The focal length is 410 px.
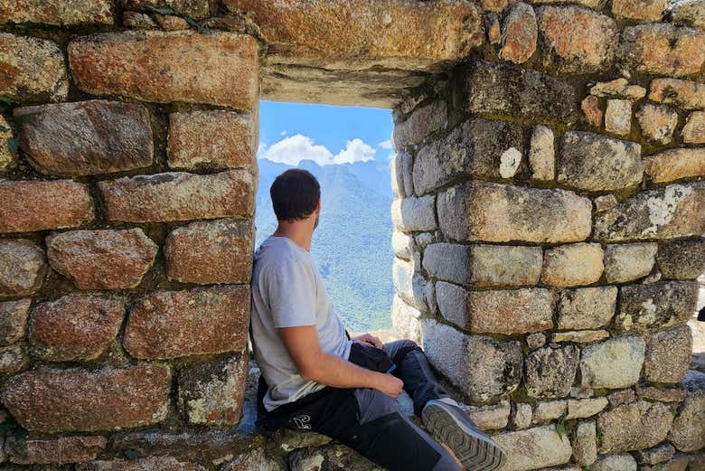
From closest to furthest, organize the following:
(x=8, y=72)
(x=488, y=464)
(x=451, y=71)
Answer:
1. (x=8, y=72)
2. (x=488, y=464)
3. (x=451, y=71)

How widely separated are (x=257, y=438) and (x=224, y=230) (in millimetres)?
794

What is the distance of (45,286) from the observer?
4.61 feet

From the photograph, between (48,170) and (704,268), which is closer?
(48,170)

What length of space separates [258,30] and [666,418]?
261 cm

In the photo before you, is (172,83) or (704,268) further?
(704,268)

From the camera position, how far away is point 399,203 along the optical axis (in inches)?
105

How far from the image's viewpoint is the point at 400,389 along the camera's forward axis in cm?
167

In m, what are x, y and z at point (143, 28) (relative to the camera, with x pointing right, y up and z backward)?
(-0.71, 0.70, -1.41)

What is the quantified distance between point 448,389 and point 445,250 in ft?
2.16

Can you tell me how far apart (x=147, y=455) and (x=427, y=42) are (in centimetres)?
188

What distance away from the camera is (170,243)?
1465 mm

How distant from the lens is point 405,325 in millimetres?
2697

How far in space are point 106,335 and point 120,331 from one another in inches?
1.8

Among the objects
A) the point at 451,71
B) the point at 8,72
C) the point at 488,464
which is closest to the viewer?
the point at 8,72

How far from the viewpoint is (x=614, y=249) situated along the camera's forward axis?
1.94 m

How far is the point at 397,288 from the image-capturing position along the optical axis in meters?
2.85

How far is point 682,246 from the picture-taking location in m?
2.02

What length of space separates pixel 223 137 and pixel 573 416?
6.49ft

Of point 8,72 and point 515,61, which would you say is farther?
point 515,61

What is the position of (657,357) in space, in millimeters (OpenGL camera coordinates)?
(1506, -602, -2045)

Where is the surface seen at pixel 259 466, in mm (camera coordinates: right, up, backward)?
(-351, -873, -1569)

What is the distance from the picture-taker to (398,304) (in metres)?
2.87
